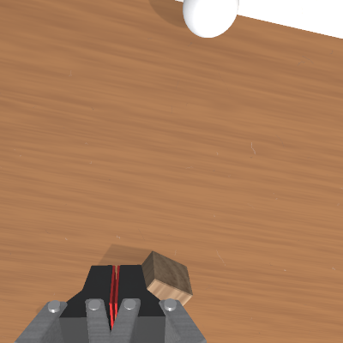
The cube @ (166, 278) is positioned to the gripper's right.
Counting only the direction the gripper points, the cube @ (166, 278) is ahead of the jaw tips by 2.8 inches.
